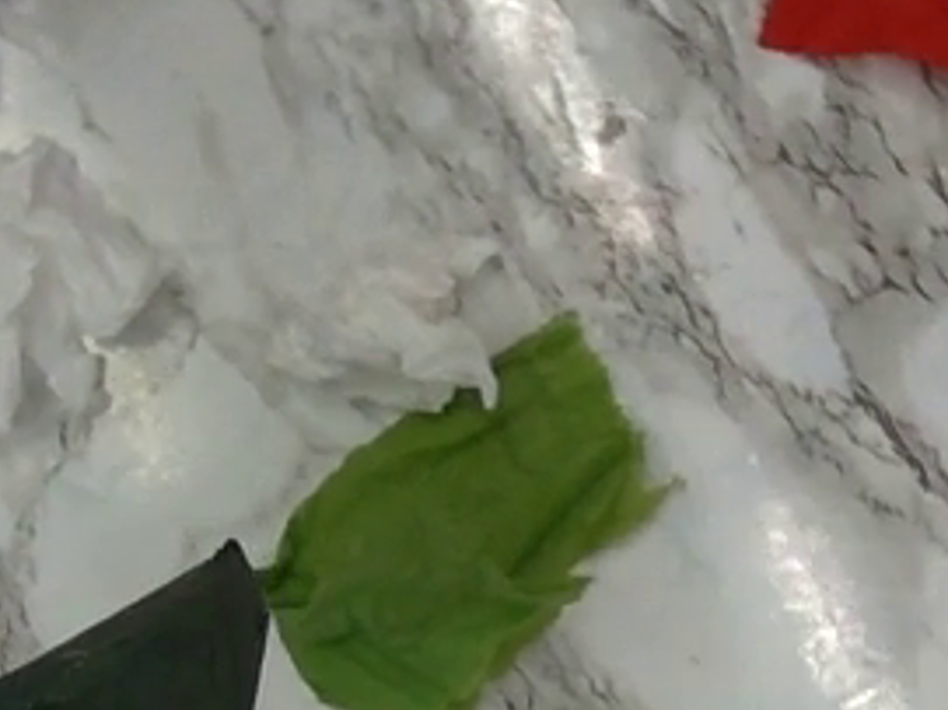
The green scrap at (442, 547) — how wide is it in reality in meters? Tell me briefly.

Maybe 0.061 m.

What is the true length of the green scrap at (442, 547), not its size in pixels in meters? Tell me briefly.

Looks like 0.100 m.

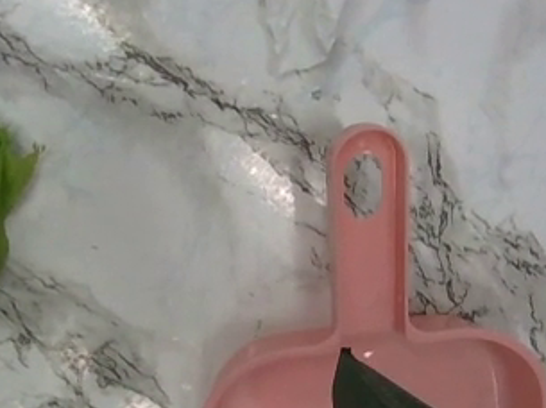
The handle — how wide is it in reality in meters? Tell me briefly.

Maybe 0.027 m.

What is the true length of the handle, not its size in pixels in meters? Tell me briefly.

Looks like 0.078 m.

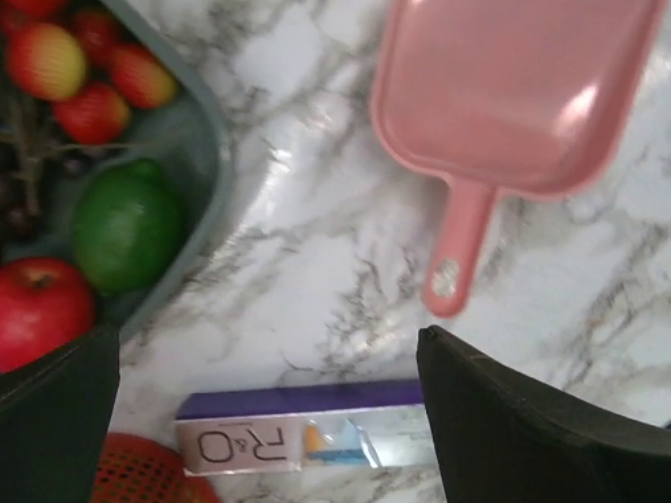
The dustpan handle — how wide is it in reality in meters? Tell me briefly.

Maybe 0.026 m.

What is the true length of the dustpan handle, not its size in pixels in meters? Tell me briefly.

Looks like 0.080 m.

